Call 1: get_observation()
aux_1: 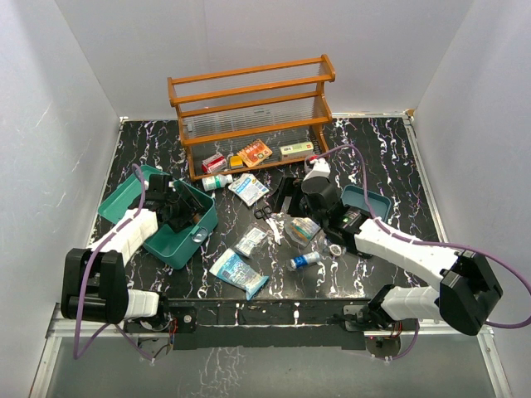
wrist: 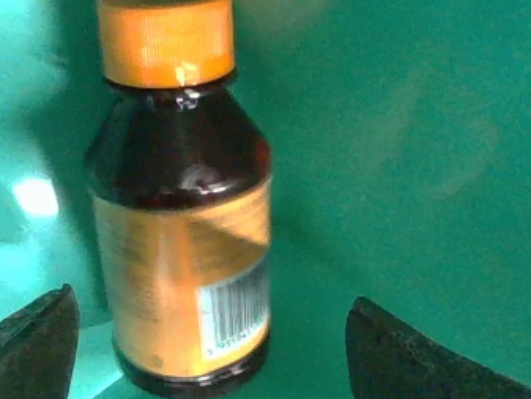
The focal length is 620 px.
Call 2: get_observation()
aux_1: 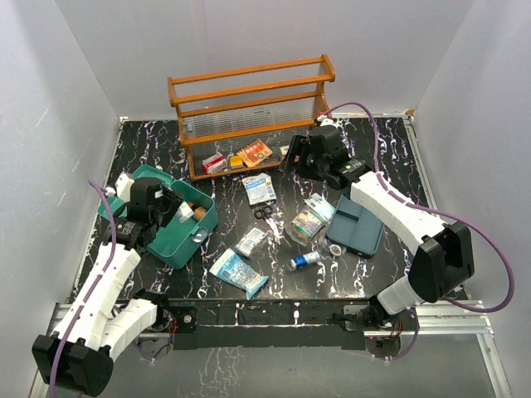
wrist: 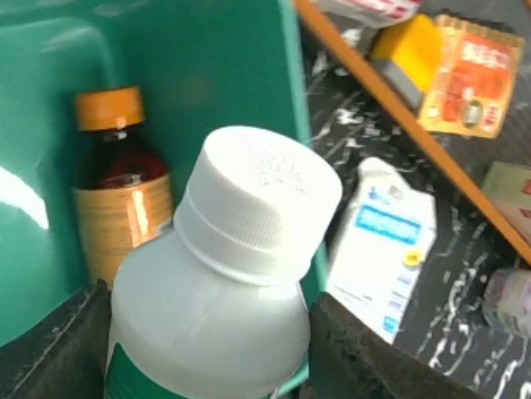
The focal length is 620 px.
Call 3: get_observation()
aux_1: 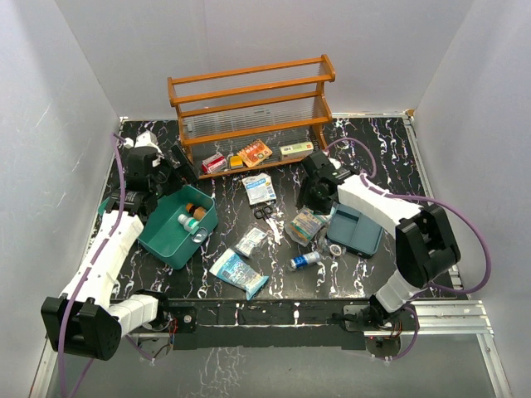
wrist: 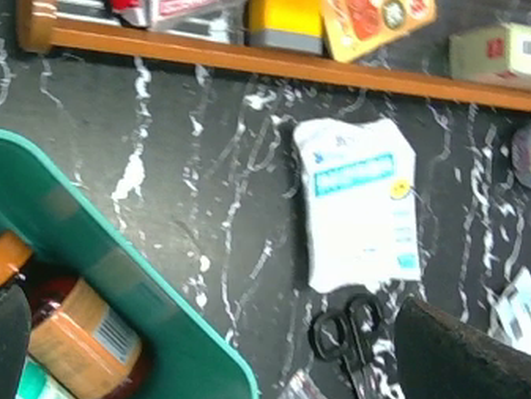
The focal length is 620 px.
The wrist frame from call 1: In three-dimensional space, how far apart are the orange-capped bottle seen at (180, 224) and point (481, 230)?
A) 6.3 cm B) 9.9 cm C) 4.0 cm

A) 6.3 cm

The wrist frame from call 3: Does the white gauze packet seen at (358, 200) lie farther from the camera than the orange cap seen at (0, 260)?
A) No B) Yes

B) Yes

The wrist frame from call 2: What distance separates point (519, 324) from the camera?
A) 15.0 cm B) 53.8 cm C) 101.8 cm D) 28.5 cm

B) 53.8 cm

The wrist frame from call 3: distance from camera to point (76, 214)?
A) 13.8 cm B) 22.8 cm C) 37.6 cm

B) 22.8 cm

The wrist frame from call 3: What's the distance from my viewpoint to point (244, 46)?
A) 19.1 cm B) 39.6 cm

B) 39.6 cm

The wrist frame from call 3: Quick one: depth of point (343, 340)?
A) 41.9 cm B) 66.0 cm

A) 41.9 cm

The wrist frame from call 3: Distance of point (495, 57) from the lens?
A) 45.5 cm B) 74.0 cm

A) 45.5 cm

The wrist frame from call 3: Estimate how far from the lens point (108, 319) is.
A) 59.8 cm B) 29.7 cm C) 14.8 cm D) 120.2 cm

B) 29.7 cm

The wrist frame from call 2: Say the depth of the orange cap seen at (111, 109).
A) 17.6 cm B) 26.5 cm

B) 26.5 cm

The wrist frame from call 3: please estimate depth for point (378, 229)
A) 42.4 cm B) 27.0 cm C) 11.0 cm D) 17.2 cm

A) 42.4 cm

